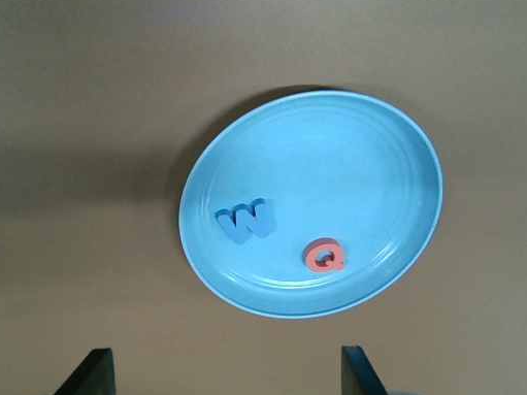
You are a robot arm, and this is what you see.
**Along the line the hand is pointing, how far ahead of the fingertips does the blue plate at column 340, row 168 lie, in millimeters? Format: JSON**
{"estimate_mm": 145}

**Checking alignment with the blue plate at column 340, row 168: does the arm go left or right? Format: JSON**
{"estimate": "right"}

